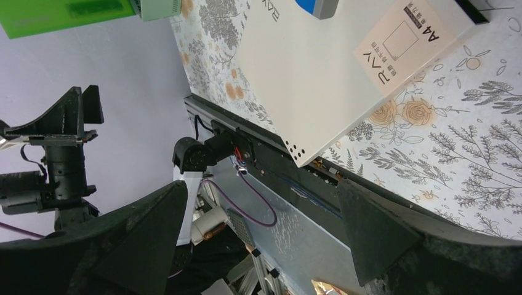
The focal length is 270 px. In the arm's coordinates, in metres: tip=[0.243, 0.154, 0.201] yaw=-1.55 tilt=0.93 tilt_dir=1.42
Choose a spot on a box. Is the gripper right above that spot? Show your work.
Box: at (309, 67)
Where the gripper would land: (438, 80)
Offset right in the image ~ -0.144 m
Offset up in the image ~ -0.038 m (measured parallel to the ground, though from here the point appears above the landing spot)
Image right, in the arm's axes = (cos(yaw), sin(yaw)) = (cos(-1.55), sin(-1.55)) = (0.021, -1.000)
Image up, in the arm's axes = (-sin(yaw), cos(yaw)) = (1.000, 0.021)
Move = offset right * image right + offset up * image up = -0.144 * (0.021, -1.000) + (-0.038) * (1.000, 0.021) = (-0.041, 0.143) m
Target = tip + move = (0.243, 0.154) + (-0.041, 0.143) = (0.202, 0.297) m
Distance to move = sqrt((-0.041)**2 + 0.143**2) = 0.149 m
Lined up (within 0.02 m)? 0.149 >= 0.02, so no
